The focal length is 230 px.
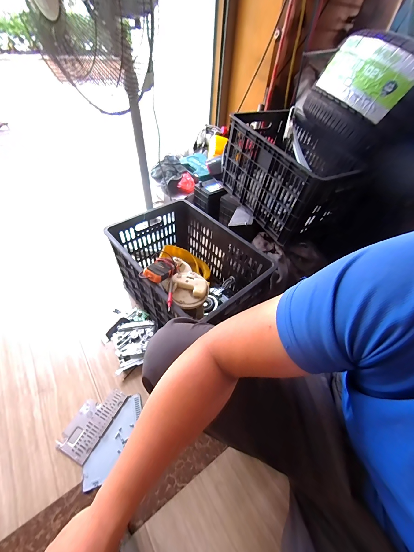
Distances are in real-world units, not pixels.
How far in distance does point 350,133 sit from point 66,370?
3.760ft

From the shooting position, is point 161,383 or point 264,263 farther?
point 264,263

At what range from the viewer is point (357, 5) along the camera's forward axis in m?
1.242

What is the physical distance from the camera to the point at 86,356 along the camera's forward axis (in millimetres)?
767

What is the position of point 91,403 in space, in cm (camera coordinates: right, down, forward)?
(-33.6, 37.1, 66.0)

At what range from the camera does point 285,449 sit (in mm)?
375

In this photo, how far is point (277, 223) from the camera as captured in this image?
2.874 feet

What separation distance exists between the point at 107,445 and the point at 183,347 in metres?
0.432

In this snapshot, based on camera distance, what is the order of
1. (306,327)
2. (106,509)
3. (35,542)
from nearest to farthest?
(306,327)
(106,509)
(35,542)

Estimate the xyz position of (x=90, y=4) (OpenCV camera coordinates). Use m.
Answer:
(-0.293, -0.683, 0.572)

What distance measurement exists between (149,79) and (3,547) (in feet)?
3.574

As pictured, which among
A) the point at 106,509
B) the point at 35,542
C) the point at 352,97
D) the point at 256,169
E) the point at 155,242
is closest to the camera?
the point at 106,509

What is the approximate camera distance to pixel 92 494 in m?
0.543

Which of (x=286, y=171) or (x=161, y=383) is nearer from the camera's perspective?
(x=161, y=383)

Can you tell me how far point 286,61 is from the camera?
1.208 meters

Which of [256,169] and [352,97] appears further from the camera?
[256,169]

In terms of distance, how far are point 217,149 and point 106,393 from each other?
4.363ft

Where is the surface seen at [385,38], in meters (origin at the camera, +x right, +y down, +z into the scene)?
(0.480, -0.639, 0.612)

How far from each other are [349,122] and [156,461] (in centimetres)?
93.4

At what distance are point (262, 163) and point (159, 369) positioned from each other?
0.765 metres

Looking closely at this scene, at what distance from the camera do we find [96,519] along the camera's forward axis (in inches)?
10.07

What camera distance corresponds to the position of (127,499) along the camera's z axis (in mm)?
263

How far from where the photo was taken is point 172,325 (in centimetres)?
43.6
